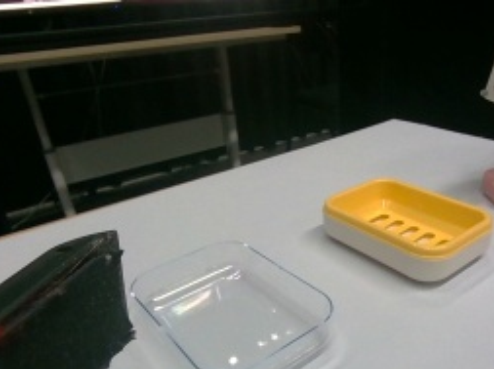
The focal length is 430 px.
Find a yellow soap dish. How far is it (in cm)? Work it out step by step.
Location: (407, 223)
Edge pixels: (324, 203), (481, 255)
Apparent span = √((481 - 324)² + (255 - 203)²) = 165 px
True span ≈ 14.0 cm
Depth = focal length · true span / apparent span = 430 · 14.0 / 165 = 36.5 cm
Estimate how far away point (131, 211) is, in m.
0.482
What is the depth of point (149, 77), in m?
2.102
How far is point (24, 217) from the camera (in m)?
2.056
